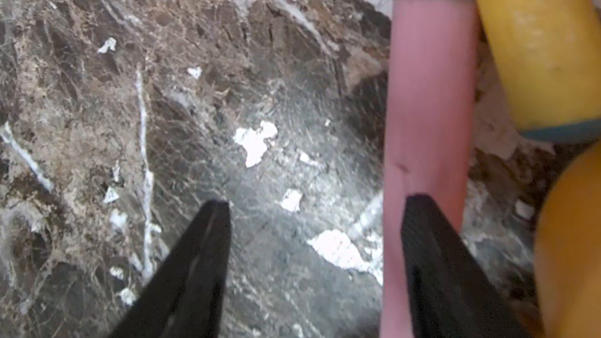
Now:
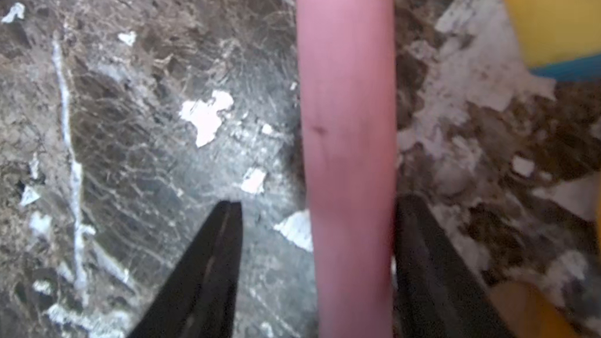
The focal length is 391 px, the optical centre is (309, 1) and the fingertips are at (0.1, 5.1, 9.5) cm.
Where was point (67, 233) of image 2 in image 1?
[139, 229]
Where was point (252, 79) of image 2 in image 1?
[294, 114]
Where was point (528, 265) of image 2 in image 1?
[528, 299]
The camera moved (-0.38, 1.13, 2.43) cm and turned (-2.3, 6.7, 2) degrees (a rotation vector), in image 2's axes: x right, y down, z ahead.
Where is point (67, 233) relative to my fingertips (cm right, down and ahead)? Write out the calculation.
Match in image 1: (139, 229)
Lens distortion: small
Without the rotation = (139, 229) rotated by (2.3, -6.7, -2) degrees = (95, 228)
Parallax in x = 95 - 67 = 28 px
Pixels from centre = 95 - 309 = -214 px
Depth = (focal length · move right - pixels from centre · move ahead) / parallax = (391 · (-0.38) - (-214) · 2.43) / 28 = (-148.58 - (-520.02)) / 28 = 371.44 / 28 = 13.3 cm
Right of the camera ≈ -8.3 cm
Down from the camera ≈ 7.4 cm
From the fingertips = (right, down, depth) - fingertips = (-8.3, 7.4, 13.3) - (0.1, 5.1, 9.5) = (-8.4, 2.3, 3.8) cm
Is that point where the fingertips would close? no
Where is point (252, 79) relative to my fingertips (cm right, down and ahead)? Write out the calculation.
Match in image 1: (294, 114)
Lens distortion: small, but non-square pixels can throw off triangulation
Estimated depth ≈ 12.1 cm
Right of the camera = (x - centre x) · depth / focal length = (252 - 309) · 12.1 / 391 = -1.8 cm
Down from the camera = (y - centre y) · depth / focal length = (79 - 1) · 12.1 / 391 = 2.4 cm
From the fingertips = (right, down, depth) - fingertips = (-1.8, 2.4, 12.1) - (0.1, 5.1, 9.5) = (-1.9, -2.7, 2.6) cm
Is that point where the fingertips would close? no
